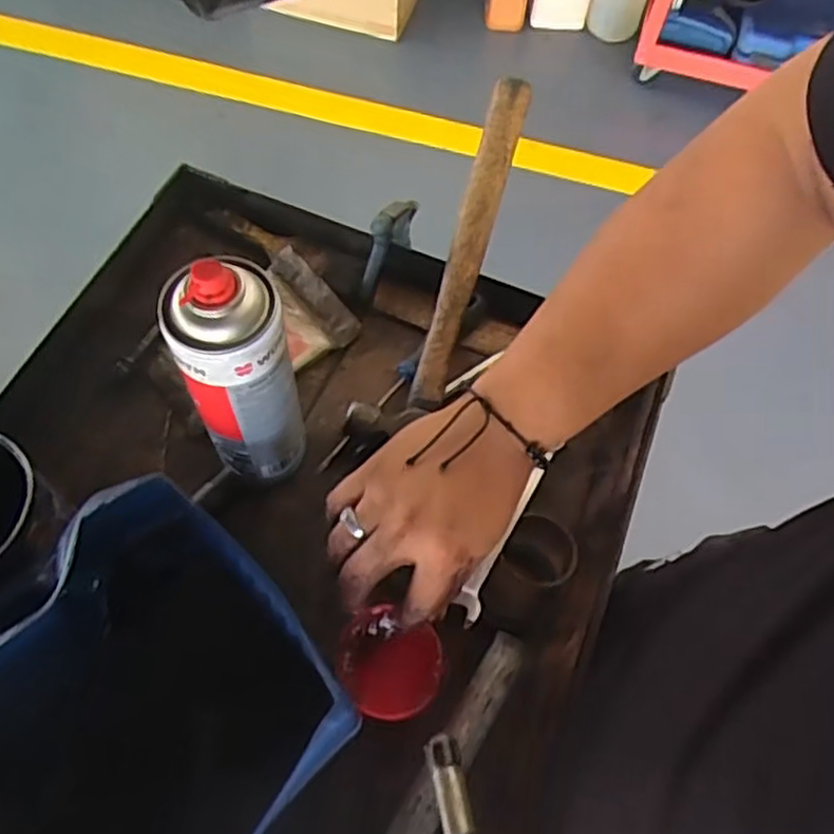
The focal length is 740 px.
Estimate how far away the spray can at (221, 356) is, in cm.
45.6
